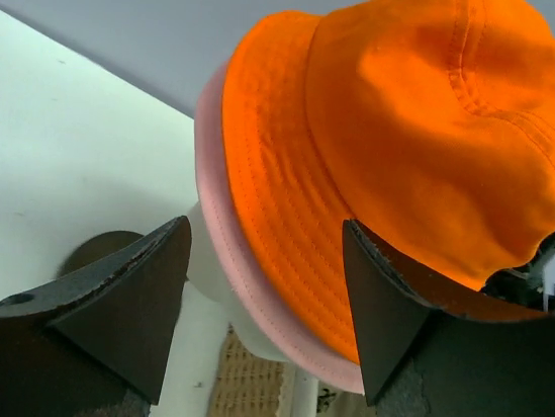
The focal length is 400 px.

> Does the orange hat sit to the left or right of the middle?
right
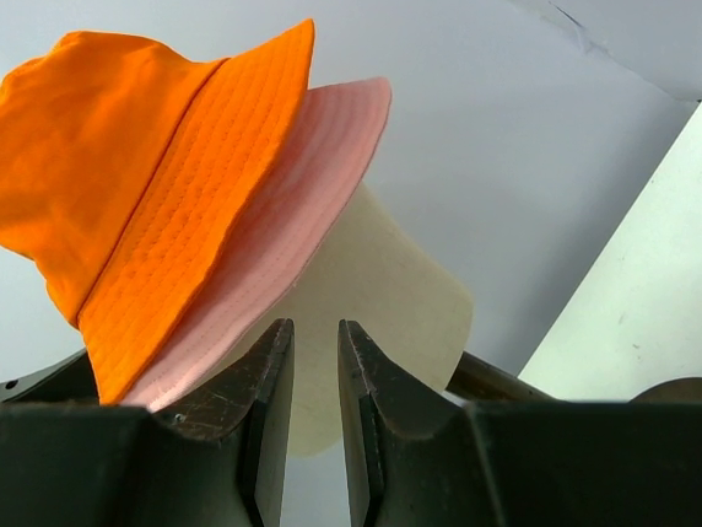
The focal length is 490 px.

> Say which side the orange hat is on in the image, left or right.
left
